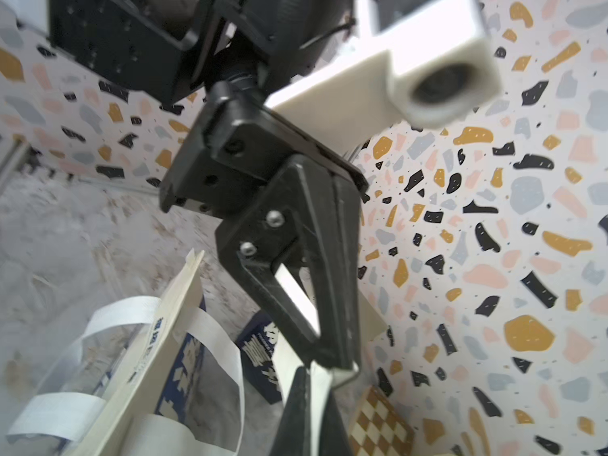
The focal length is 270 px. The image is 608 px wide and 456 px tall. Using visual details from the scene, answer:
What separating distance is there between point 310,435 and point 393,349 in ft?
2.111

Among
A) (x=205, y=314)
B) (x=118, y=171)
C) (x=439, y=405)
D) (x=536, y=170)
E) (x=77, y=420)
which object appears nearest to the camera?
(x=77, y=420)

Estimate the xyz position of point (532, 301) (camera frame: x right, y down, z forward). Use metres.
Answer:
(0.371, 0.110, 0.429)

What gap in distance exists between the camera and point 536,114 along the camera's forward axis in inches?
17.85

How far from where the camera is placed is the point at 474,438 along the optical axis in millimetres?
473

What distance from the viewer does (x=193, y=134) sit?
0.110 meters

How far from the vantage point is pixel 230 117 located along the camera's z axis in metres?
0.098

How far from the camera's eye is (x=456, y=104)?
0.324 feet

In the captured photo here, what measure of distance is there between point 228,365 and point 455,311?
44.7cm

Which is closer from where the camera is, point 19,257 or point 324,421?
point 324,421

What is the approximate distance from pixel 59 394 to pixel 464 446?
1.976 feet

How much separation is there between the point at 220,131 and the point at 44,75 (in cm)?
66.7

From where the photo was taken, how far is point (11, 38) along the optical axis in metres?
0.477

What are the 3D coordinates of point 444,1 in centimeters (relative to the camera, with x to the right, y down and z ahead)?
(4.7, -7.1, 8.9)

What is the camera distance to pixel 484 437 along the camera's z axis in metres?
0.460

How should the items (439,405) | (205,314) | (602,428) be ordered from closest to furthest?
(205,314) < (602,428) < (439,405)

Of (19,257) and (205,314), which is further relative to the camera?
(19,257)

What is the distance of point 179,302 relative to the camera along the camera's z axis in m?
0.240

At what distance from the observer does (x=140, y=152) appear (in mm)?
670

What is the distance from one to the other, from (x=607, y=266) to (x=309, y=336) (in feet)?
1.621

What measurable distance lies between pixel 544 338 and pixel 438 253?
210mm

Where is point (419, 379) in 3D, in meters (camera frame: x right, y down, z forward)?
(0.247, 0.300, 0.571)
